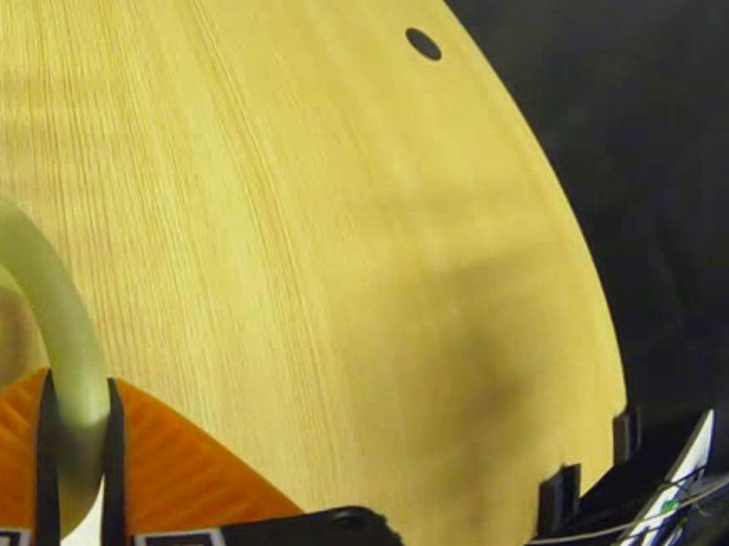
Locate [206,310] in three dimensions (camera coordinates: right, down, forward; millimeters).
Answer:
(-86, 24, 292)

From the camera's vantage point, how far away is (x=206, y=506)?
9.6cm

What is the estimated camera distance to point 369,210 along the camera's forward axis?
391mm

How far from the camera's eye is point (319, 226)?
358 millimetres

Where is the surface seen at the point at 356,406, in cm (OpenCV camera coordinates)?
(0.2, 9.3, 33.5)

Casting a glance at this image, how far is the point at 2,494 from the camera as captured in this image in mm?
79

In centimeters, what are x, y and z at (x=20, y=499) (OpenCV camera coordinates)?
(-5.6, 5.3, 8.0)

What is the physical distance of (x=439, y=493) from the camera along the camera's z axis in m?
0.36

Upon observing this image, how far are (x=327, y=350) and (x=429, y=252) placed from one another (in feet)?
0.42

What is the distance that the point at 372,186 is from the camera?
40.1cm

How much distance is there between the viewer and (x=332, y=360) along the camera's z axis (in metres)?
0.33

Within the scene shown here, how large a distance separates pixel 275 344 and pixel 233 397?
44 mm

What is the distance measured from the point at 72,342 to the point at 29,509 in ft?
0.18

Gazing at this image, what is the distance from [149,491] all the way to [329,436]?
9.04 inches

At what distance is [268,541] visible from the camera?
0.08 m

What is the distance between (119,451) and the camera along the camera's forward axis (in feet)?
0.35
